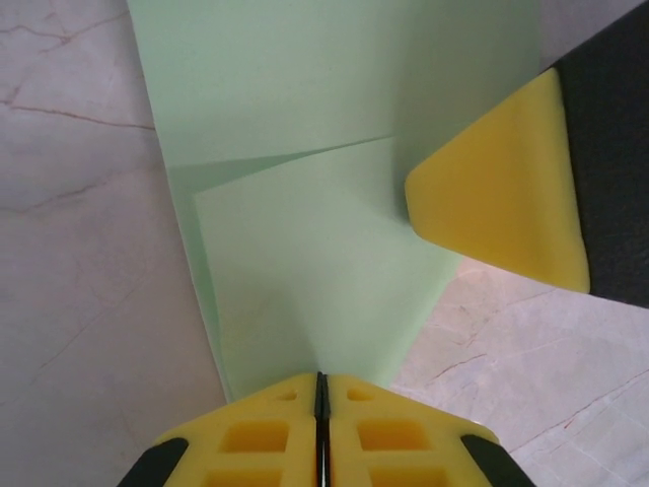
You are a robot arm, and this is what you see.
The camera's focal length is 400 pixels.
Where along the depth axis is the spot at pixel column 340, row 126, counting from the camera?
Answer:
8.8 cm.
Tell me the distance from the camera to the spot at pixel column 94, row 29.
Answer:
Close to 6.8 cm.
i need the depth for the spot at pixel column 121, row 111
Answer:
Looks like 7.1 cm.
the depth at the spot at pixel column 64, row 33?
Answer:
Around 6.7 cm.
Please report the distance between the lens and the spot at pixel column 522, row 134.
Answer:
Approximately 6.2 cm.
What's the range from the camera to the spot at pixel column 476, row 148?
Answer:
About 7.1 cm.
